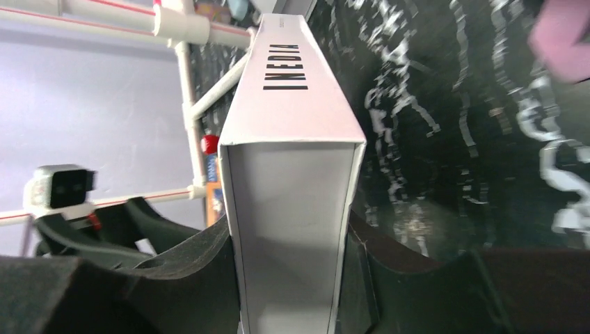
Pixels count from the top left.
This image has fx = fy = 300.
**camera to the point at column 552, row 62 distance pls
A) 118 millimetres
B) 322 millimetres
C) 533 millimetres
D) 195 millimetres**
D) 195 millimetres

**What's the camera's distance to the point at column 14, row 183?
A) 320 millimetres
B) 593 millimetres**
B) 593 millimetres

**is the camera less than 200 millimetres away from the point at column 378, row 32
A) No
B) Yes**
A) No

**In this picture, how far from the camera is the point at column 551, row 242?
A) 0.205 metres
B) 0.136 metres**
A) 0.205 metres

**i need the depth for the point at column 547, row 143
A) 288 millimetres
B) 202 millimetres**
B) 202 millimetres

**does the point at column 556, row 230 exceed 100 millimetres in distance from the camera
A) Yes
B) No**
A) Yes

